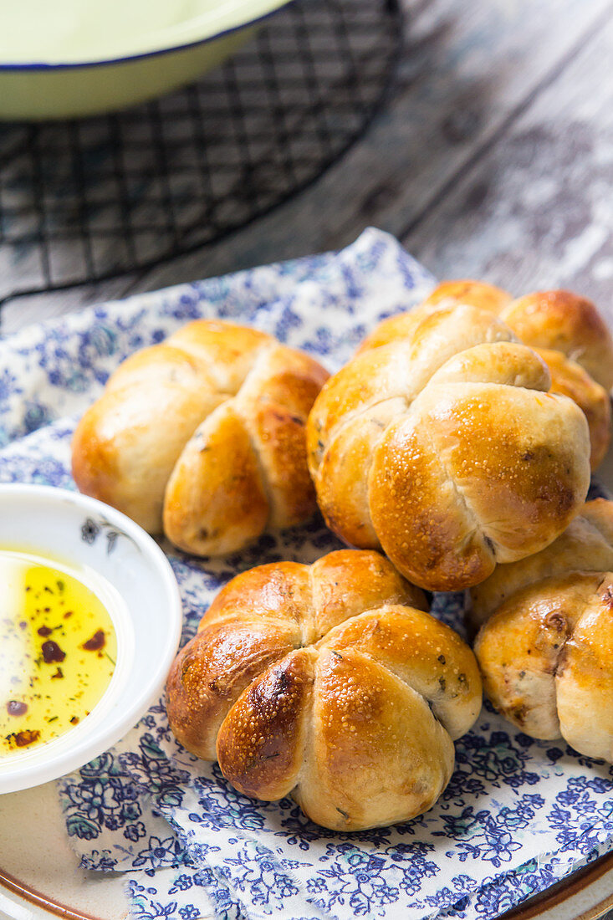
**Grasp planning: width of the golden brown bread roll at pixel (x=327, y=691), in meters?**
0.085

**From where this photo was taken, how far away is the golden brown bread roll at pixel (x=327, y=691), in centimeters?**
38.0

